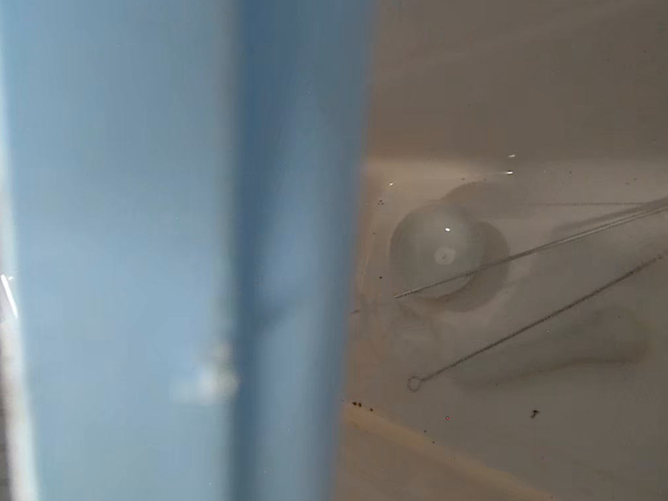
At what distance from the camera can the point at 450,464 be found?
319 millimetres

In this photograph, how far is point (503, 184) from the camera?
0.348 meters

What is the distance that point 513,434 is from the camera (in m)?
0.304

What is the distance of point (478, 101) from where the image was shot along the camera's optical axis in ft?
0.932

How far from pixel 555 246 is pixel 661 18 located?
13.5cm

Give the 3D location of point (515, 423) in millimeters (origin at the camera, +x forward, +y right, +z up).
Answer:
(304, 100, -95)

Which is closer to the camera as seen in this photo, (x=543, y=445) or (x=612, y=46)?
(x=612, y=46)

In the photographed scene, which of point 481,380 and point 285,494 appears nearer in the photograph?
point 285,494

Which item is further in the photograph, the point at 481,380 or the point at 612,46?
the point at 481,380

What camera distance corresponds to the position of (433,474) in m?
0.323

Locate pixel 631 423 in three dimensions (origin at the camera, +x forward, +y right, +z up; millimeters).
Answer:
(275, 141, -80)

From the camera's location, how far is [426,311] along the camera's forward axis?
1.180ft

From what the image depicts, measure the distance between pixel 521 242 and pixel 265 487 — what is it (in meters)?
0.285

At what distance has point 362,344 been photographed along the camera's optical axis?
385mm

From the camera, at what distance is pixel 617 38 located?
22.3cm

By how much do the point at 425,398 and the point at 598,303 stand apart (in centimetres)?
11.5
